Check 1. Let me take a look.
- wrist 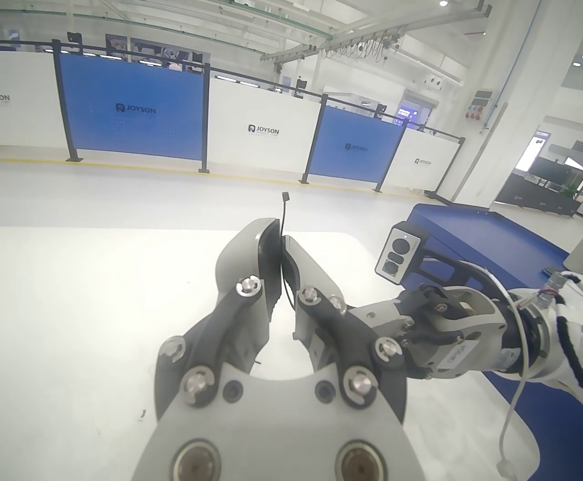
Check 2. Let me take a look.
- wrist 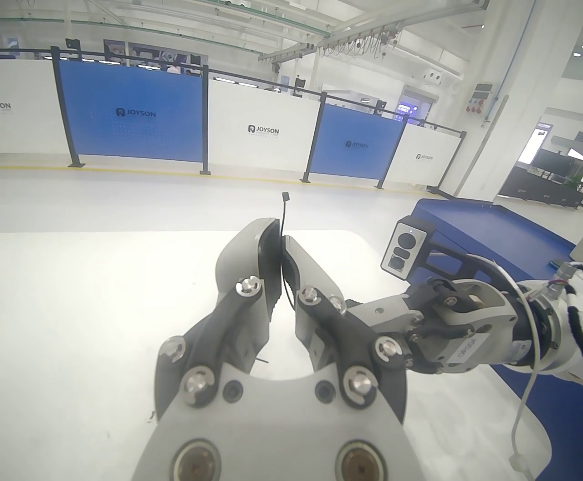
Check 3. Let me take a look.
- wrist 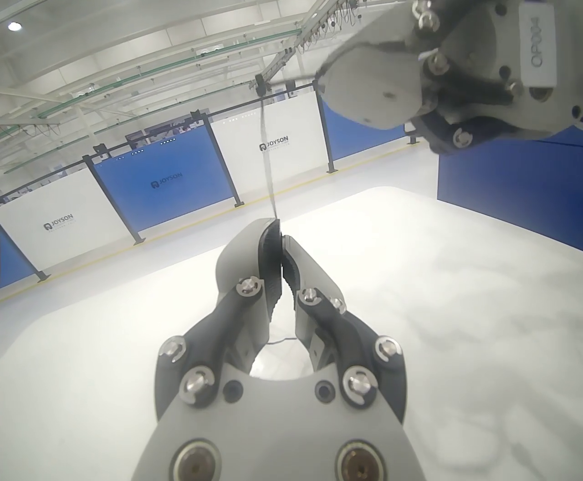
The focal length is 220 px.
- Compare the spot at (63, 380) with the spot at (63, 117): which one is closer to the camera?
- I'd say the spot at (63, 380).
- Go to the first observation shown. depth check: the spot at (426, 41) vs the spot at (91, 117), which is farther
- Looks like the spot at (426, 41).
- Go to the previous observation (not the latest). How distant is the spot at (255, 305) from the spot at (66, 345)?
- That's roughly 0.36 meters.
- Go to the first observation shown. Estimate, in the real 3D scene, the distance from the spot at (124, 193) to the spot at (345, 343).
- Looks like 2.63 meters.
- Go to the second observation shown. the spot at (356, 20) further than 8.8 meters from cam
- no
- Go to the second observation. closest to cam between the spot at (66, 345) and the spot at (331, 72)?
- The spot at (66, 345) is closer to the camera.
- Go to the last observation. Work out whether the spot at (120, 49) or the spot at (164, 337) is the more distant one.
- That would be the spot at (120, 49).
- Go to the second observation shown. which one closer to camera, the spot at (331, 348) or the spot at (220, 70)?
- The closer one is the spot at (331, 348).
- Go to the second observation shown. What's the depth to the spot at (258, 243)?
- Maybe 0.10 meters.
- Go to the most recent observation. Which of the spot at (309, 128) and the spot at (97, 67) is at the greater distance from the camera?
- The spot at (97, 67) is more distant.
